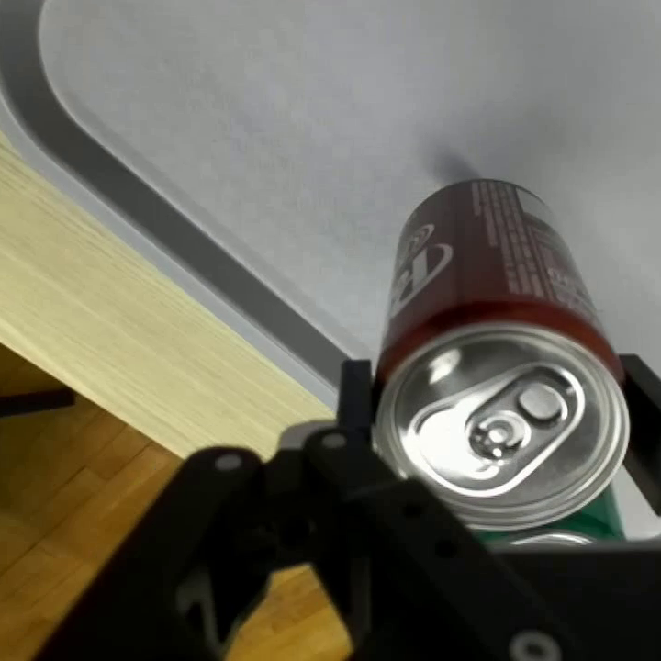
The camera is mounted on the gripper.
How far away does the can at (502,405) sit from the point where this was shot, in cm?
Roughly 14.3 cm from the viewpoint.
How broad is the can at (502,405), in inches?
Looks like 2.0 in.
